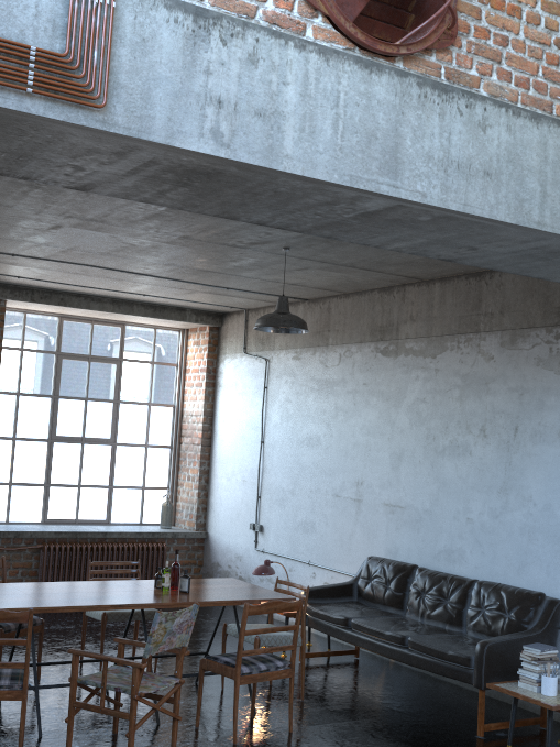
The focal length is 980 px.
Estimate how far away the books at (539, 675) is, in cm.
725.9
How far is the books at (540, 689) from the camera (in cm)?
723.3
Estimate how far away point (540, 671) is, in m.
7.247
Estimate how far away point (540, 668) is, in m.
7.253
